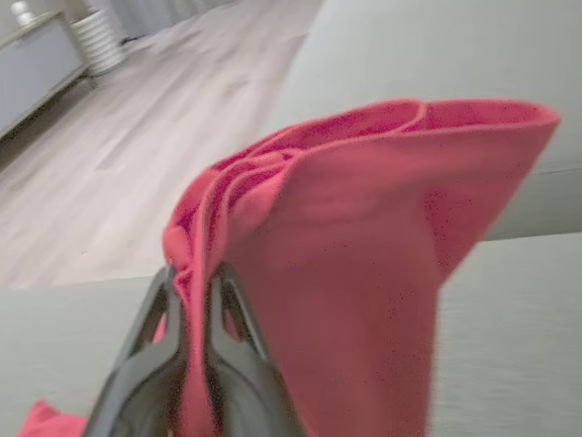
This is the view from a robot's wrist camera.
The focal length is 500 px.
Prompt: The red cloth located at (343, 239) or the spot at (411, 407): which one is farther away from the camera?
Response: The spot at (411, 407).

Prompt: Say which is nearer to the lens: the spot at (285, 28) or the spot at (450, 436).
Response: The spot at (450, 436).

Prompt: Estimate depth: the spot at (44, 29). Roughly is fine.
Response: Approx. 262 centimeters.

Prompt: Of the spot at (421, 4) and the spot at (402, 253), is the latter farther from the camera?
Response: No.

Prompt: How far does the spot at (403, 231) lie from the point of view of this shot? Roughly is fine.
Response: Approx. 14 centimeters.

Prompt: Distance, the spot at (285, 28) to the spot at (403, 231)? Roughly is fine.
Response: Approx. 250 centimeters.

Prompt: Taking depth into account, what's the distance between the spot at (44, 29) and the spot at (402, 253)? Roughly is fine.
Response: Approx. 304 centimeters.

